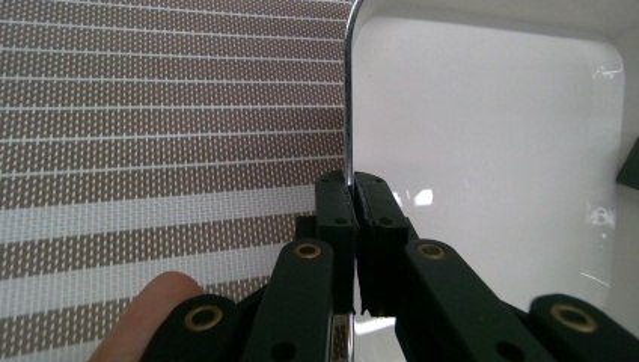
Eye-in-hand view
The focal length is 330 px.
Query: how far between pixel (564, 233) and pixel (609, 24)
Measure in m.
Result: 0.095 meters
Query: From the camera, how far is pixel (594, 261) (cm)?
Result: 15.2 centimeters
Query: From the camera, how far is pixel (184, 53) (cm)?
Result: 14.3 centimeters
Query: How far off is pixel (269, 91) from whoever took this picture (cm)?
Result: 14.9 centimeters
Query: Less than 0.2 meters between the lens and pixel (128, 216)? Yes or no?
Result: Yes
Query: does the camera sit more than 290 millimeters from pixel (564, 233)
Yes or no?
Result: No
